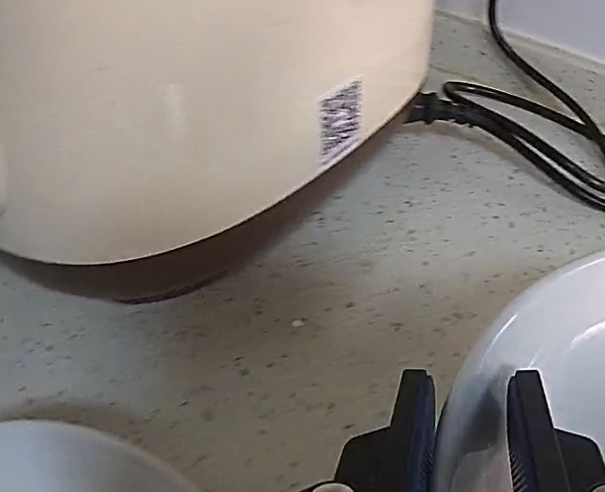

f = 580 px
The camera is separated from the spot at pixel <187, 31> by 15.9 centimetres.
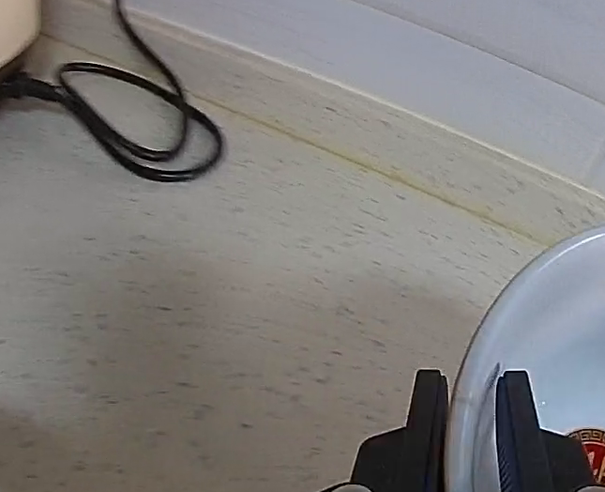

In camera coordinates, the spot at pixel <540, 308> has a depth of 12.1 centimetres.
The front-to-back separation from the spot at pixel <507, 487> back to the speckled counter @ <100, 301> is 16.5 centimetres.
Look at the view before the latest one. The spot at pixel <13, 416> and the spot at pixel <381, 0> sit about 21.2 centimetres from each other.
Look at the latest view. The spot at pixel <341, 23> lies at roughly 31.7 centimetres from the camera.
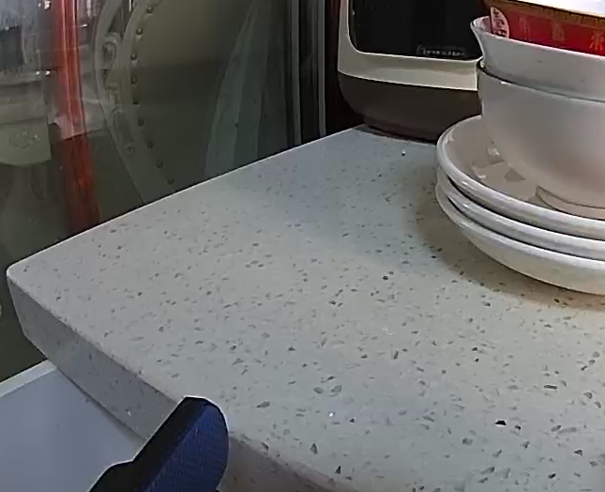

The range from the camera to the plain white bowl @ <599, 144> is 16.1 centimetres.
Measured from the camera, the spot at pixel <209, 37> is 48.7 centimetres away.
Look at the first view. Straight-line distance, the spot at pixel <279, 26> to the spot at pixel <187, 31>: 3.1 centimetres.
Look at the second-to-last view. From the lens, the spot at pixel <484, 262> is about 29.9 centimetres away.
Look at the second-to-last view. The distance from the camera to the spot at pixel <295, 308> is 26.4 centimetres.
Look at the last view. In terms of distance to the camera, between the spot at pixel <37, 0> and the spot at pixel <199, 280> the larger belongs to the spot at pixel <37, 0>.
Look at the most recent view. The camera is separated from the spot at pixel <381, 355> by 16.5 centimetres.
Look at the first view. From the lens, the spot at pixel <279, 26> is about 17.4 centimetres away.
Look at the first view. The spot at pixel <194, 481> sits 18.0 centimetres from the camera.
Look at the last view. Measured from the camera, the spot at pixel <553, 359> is 15.4 centimetres away.
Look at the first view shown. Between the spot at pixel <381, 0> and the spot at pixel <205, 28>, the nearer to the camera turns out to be the spot at pixel <205, 28>.
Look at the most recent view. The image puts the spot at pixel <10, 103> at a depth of 34.2 centimetres.
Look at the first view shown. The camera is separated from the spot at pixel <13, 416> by 19.8 centimetres.
